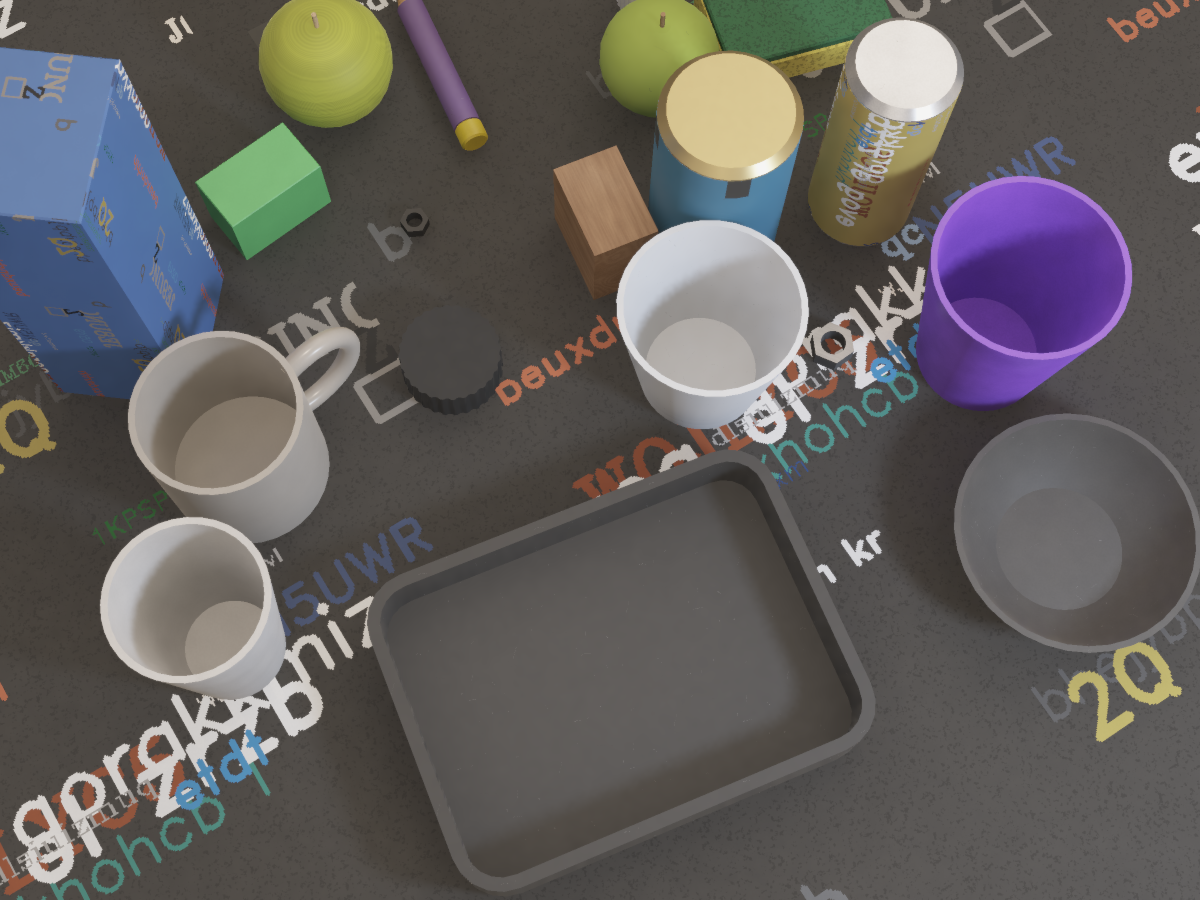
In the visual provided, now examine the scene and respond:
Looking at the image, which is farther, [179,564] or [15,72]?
[179,564]

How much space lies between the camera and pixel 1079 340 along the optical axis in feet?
2.50

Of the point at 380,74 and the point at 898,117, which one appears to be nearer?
the point at 898,117

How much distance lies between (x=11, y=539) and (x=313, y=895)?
226 millimetres

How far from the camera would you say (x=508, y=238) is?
845mm

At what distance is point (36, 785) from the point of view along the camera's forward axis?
0.75 meters

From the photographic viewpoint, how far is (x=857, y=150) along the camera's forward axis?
2.486 feet

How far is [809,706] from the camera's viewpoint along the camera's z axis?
2.514 feet

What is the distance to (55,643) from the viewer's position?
0.78 m

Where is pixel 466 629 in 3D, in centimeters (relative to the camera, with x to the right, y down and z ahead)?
(-6.3, 8.5, 77.6)

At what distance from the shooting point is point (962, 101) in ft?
2.87

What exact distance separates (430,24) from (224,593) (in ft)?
1.05

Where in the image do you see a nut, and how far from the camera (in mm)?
[414, 215], 845 mm

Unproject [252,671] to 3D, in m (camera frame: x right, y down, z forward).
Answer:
(-0.151, 0.096, 0.714)

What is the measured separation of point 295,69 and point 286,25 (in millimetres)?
23

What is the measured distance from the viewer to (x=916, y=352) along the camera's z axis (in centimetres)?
82.5

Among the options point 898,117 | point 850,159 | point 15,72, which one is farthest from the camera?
point 850,159

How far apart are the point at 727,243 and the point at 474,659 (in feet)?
0.75
